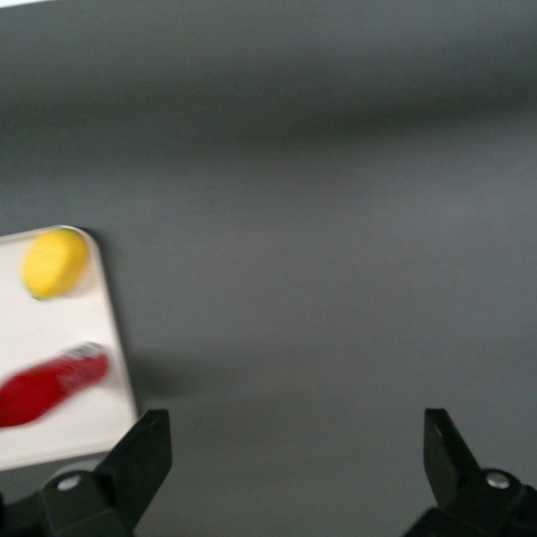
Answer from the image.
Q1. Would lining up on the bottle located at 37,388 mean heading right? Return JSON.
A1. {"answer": false}

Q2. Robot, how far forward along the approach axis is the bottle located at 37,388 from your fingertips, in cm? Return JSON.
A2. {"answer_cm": 23}

